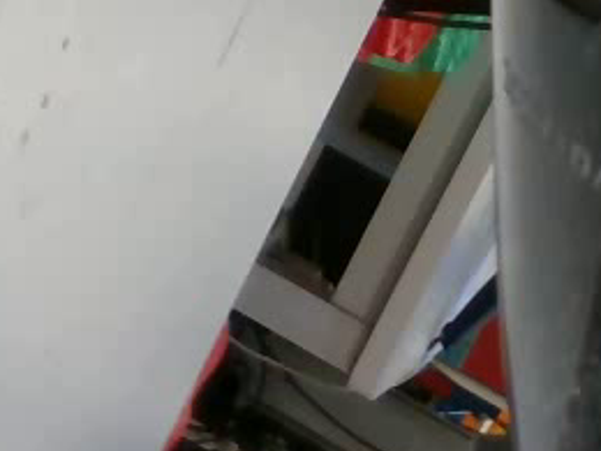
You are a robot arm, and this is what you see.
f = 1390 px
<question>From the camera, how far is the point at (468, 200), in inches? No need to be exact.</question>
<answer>44 inches or so.</answer>
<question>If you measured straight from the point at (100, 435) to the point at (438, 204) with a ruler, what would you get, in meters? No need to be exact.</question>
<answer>My estimate is 0.58 meters.</answer>
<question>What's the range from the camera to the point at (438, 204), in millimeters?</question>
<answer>1140 millimeters from the camera.</answer>
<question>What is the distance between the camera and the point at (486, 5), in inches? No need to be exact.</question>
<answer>I'd say 32 inches.</answer>
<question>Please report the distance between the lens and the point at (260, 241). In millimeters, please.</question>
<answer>Looks like 679 millimeters.</answer>
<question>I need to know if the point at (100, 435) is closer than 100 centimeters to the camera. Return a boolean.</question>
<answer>true</answer>
